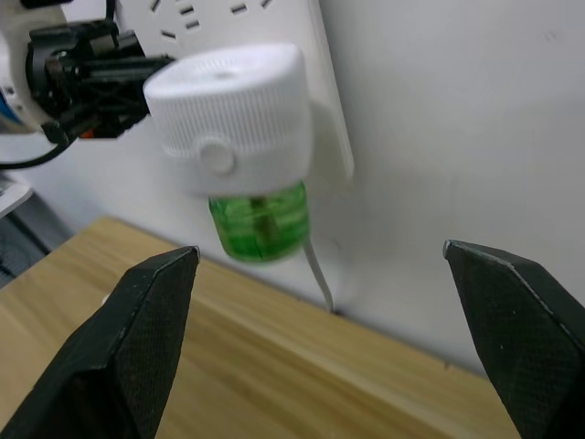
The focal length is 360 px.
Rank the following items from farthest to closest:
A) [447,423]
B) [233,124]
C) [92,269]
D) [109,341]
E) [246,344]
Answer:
[92,269]
[246,344]
[447,423]
[233,124]
[109,341]

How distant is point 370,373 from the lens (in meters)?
0.282

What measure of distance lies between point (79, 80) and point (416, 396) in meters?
0.299

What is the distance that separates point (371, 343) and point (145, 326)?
0.267 meters

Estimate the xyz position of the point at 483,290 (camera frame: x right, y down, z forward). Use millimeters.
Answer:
(45, 17, 83)

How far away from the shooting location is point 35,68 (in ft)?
0.614

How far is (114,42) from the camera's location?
20.6cm

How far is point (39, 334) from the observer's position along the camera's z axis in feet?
1.321

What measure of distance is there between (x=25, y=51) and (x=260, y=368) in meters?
0.275

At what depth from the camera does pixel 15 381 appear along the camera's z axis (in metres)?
0.358

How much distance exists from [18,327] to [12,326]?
11 millimetres

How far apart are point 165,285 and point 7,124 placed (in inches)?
8.59

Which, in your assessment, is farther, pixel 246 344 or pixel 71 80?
pixel 246 344

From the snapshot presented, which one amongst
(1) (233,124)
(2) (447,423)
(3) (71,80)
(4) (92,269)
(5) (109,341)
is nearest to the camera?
(5) (109,341)

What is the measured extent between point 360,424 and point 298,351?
0.077 meters

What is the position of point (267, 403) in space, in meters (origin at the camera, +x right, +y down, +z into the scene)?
(-0.021, 0.148, 0.283)

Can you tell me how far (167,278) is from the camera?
80 millimetres

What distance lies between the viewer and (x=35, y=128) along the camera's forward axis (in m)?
0.200

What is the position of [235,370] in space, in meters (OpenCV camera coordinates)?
(-0.051, 0.133, 0.309)

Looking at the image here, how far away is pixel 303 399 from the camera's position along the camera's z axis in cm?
28.1

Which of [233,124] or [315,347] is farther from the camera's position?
[315,347]

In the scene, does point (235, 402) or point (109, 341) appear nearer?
point (109, 341)

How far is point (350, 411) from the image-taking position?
0.266 m
